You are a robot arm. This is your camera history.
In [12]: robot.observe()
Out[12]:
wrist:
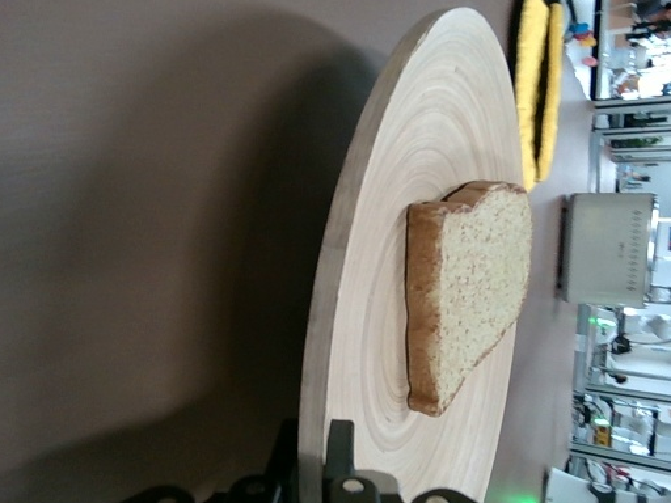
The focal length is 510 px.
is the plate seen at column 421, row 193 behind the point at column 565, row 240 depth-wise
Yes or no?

No

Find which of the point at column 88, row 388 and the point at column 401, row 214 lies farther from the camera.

My answer is the point at column 401, row 214.

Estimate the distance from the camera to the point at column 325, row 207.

Estimated at 9.7 inches.

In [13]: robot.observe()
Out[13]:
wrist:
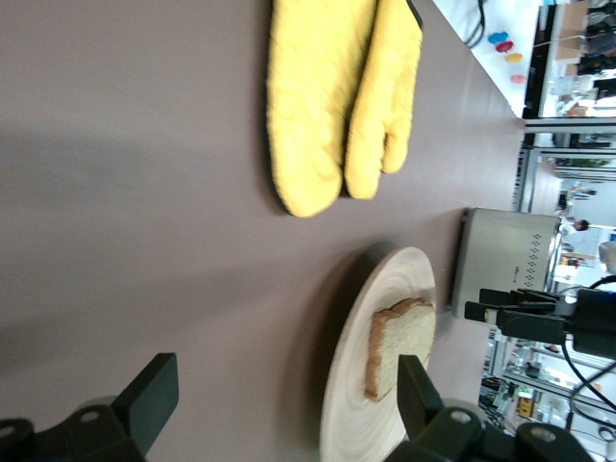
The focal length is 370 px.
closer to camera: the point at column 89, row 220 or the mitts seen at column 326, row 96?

The point at column 89, row 220 is closer.

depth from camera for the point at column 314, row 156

Roughly 11.9 inches from the viewpoint.

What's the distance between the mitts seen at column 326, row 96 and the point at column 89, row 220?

8.0 inches or so.

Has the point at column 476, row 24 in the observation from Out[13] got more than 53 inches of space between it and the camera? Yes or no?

No

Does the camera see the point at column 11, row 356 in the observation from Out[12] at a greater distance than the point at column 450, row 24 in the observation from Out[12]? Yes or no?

No

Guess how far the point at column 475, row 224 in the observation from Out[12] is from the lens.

Around 10.9 inches.

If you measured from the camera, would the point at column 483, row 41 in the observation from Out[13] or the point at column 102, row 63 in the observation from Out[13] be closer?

The point at column 102, row 63 in the observation from Out[13] is closer.

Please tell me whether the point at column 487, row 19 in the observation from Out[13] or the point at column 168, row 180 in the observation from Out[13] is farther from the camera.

Farther: the point at column 487, row 19 in the observation from Out[13]

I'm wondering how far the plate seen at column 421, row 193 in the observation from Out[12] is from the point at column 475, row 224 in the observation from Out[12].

Approximately 1.5 inches.

